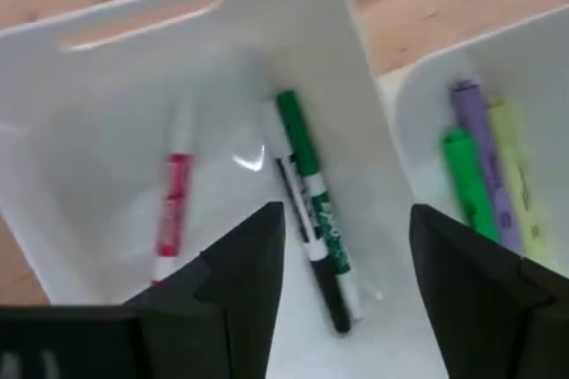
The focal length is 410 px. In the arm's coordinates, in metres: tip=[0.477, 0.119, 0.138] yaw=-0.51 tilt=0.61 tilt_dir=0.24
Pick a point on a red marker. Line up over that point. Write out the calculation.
Red marker: pixel (173, 204)
Where the gripper would land: (236, 202)
Offset right in the picture: about -0.032 m
Offset up in the picture: about 0.000 m
Picture right, in the arm's axes = (cos(yaw), sin(yaw)) = (cos(-0.51), sin(-0.51)) = (0.873, -0.488)
Picture up, in the arm's axes = (-sin(yaw), cos(yaw)) = (0.488, 0.873)
Move = offset right * picture right + offset up * picture up = -0.032 * (0.873, -0.488) + 0.000 * (0.488, 0.873) = (-0.028, 0.016) m
Target = tip + move = (0.477, 0.119) + (-0.028, 0.016) = (0.449, 0.135) m
Distance to move = sqrt((-0.028)^2 + 0.016^2) = 0.032 m
Lined up already (within 0.02 m)? 0.032 >= 0.02, so no
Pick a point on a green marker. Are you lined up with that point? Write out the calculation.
Green marker: pixel (311, 193)
Where the gripper would land: (236, 202)
Offset right in the picture: about 0.039 m
Offset up in the picture: about 0.004 m
Picture right, in the arm's axes = (cos(yaw), sin(yaw)) = (cos(-0.51), sin(-0.51)) = (0.873, -0.488)
Picture up, in the arm's axes = (-sin(yaw), cos(yaw)) = (0.488, 0.873)
Move = offset right * picture right + offset up * picture up = 0.039 * (0.873, -0.488) + 0.004 * (0.488, 0.873) = (0.036, -0.016) m
Target = tip + move = (0.477, 0.119) + (0.036, -0.016) = (0.513, 0.103) m
Distance to move = sqrt(0.036^2 + (-0.016)^2) = 0.039 m
Lined up (within 0.02 m)? 0.039 >= 0.02, so no
